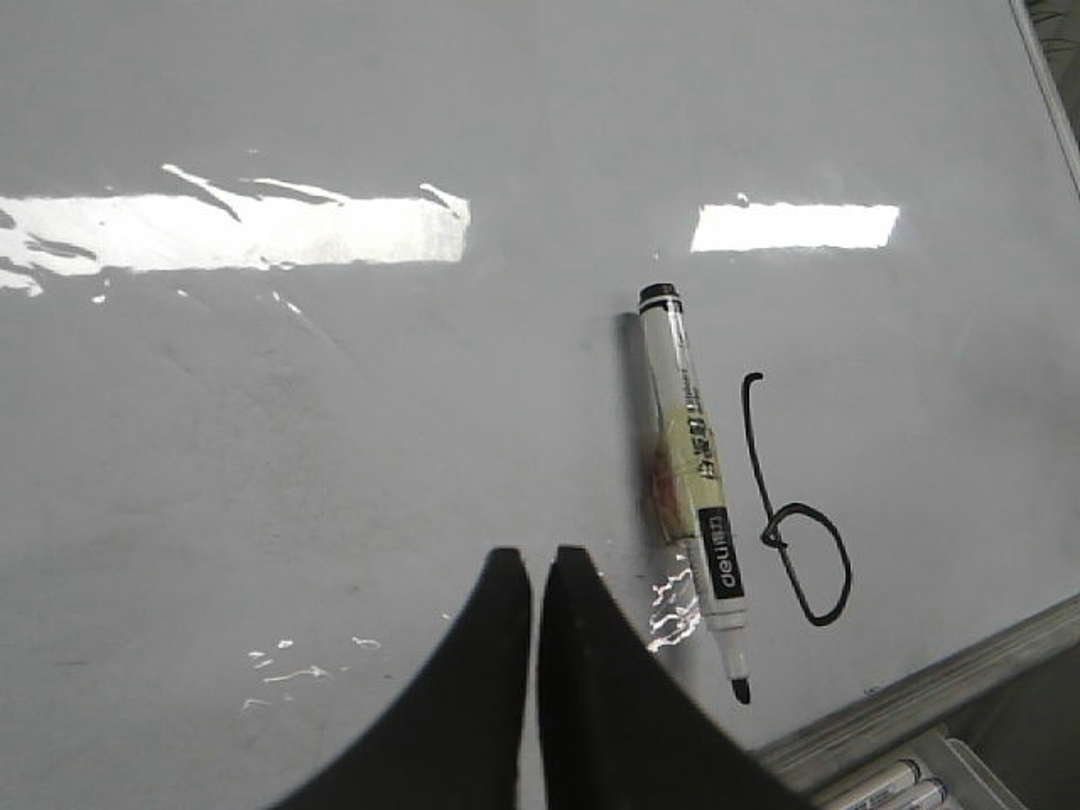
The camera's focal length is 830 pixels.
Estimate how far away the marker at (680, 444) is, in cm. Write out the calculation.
True size ≈ 12.4 cm
Edge pixels: (650, 286), (720, 652)
Size in the image = √((720 − 650)² + (652 − 286)²) = 373 px
Depth = focal length × true size ÷ size in the image = 830 × 12.4 ÷ 373 = 27.6 cm
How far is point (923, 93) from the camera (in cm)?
44.3
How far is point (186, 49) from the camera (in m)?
0.236
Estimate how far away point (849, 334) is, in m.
0.354
